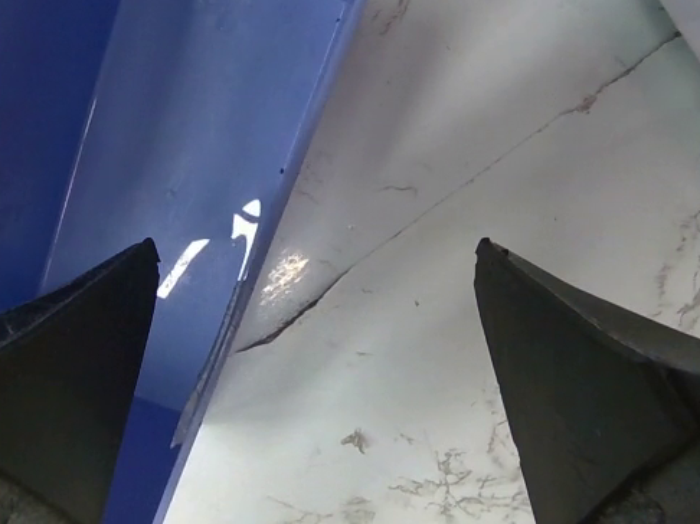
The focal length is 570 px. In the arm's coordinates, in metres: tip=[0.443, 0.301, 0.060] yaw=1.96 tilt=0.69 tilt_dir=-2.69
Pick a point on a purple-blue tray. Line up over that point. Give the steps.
Purple-blue tray: at (156, 35)
Where the gripper would land: (322, 218)
Gap right in the image ≈ -0.053 m
Gap up in the image ≈ 0.061 m
Image right, in the arm's axes = (cos(yaw), sin(yaw)) = (cos(1.96), sin(1.96)) = (-0.379, 0.925)
Image up, in the arm's axes = (-sin(yaw), cos(yaw)) = (-0.925, -0.379)
Move = gap right × image right + gap up × image up = -0.053 × (-0.379, 0.925) + 0.061 × (-0.925, -0.379) = (-0.036, -0.072) m
New position = tip + move = (0.443, 0.301) + (-0.036, -0.072) = (0.407, 0.229) m
Length of the move = √((-0.036)² + (-0.072)²) = 0.080 m
Lined up before moving (within 0.02 m)? 0.080 ≥ 0.02, so no
